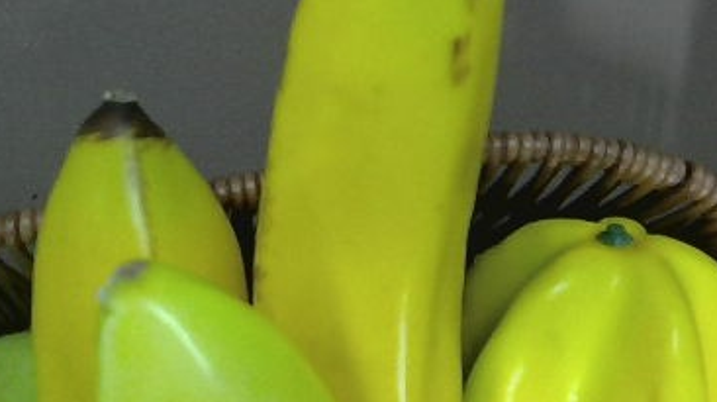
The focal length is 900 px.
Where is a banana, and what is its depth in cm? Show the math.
Position in the image: (392, 50)
Edges: (257, 230), (469, 219)
Apparent size = √((469 - 257)² + (230 - 219)²) = 212 px
True size ≈ 3.6 cm
Depth = focal length × true size / apparent size = 900 × 3.6 / 212 = 15.3 cm
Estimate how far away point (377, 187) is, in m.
0.145
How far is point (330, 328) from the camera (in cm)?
15.0
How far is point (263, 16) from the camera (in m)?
0.223
